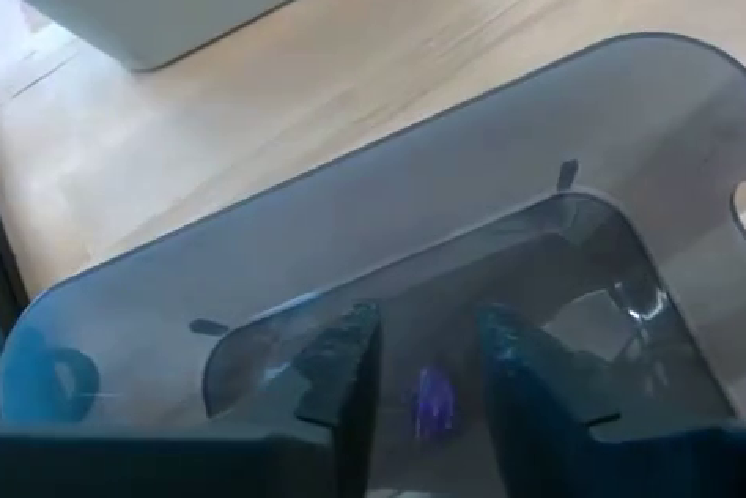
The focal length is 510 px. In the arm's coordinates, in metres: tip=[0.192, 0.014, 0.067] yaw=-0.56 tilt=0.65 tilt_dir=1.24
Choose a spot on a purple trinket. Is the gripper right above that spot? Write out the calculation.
Purple trinket: pixel (432, 399)
Spot straight below the gripper: (451, 350)
Error right in the picture ≈ -0.008 m
Error up in the picture ≈ -0.018 m
Picture right, in the arm's axes = (cos(yaw), sin(yaw)) = (cos(-0.56), sin(-0.56)) = (0.847, -0.531)
Picture up, in the arm's axes = (-sin(yaw), cos(yaw)) = (0.531, 0.847)
Move = error right × picture right + error up × picture up = -0.008 × (0.847, -0.531) + (-0.018) × (0.531, 0.847) = (-0.016, -0.011) m
Goal = tip + move = (0.192, 0.014) + (-0.016, -0.011) = (0.176, 0.003) m
Distance to move = √((-0.016)² + (-0.011)²) = 0.019 m
Lined up (within 0.02 m)? 0.019 < 0.02, so yes
